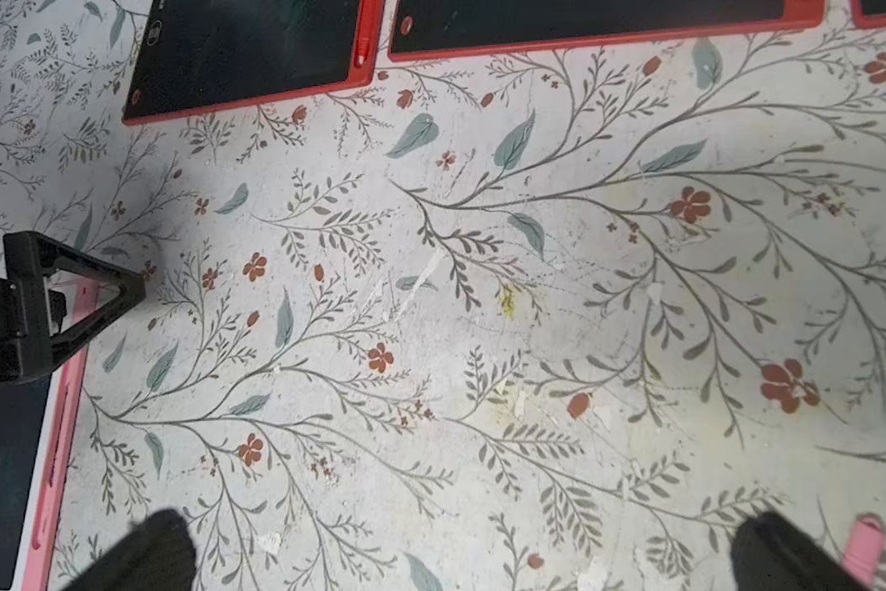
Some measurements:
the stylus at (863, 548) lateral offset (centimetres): right 13.0
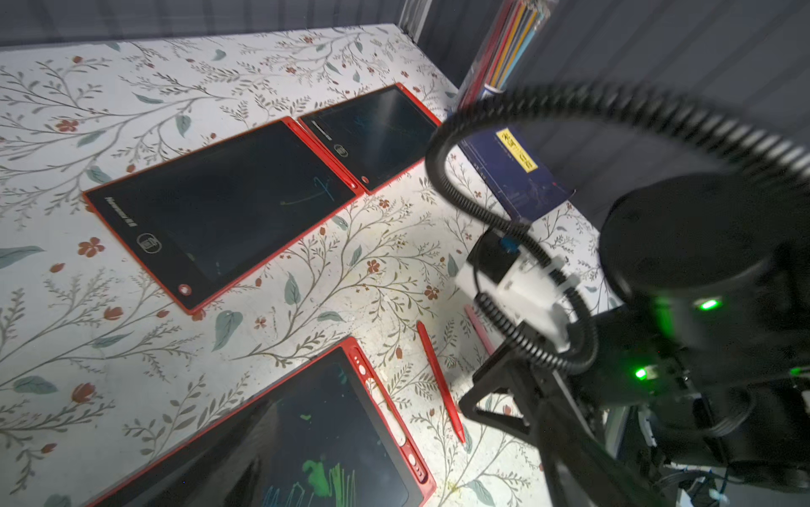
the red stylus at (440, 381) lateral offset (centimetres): right 3.6
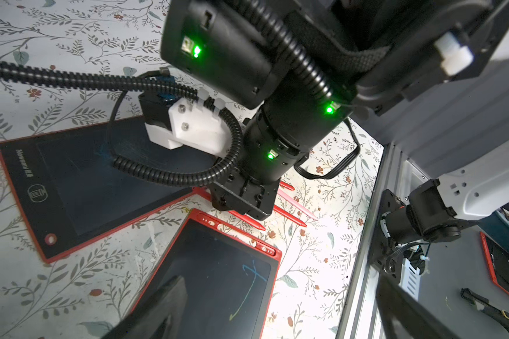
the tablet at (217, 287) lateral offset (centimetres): left 7.5
